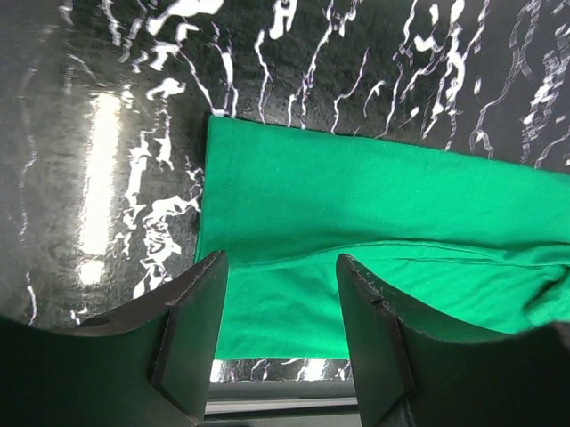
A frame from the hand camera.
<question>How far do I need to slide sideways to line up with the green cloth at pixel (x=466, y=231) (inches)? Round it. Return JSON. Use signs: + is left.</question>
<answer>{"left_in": -7}</answer>
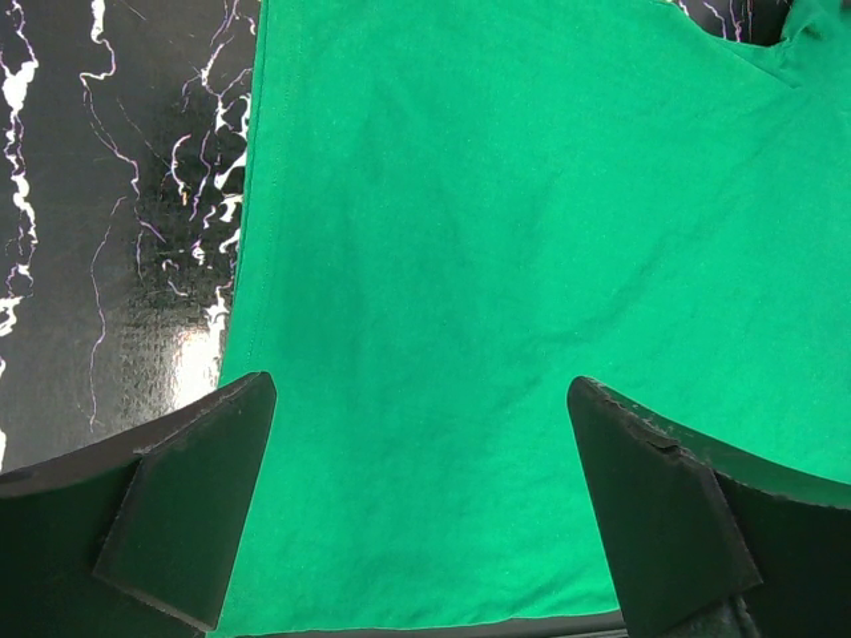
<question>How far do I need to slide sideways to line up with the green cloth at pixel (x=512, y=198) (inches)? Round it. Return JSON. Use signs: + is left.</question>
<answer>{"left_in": -2}</answer>
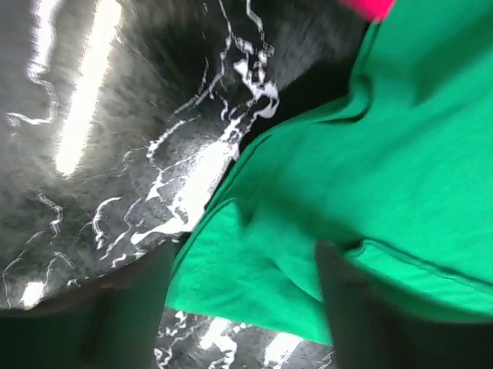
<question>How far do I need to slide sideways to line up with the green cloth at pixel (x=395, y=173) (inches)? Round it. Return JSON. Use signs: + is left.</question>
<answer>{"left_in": -4}</answer>
